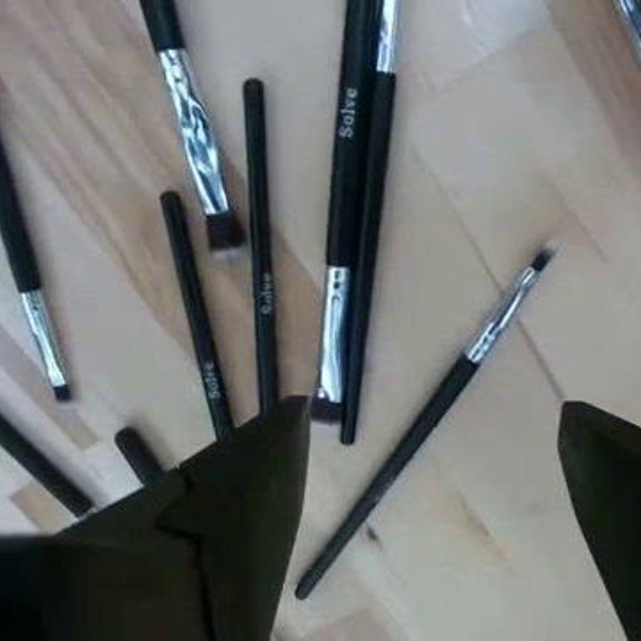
If the thin dark paintbrush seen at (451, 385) were nudged slightly rightward in the image, would it get farther sideways from the metal ferrule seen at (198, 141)?

Yes

Which side of the image, left or right, is farther from the thin dark paintbrush?

Left

After turning the picture upside down, would the metal ferrule end up nearer the bottom edge than the thin dark paintbrush?

Yes

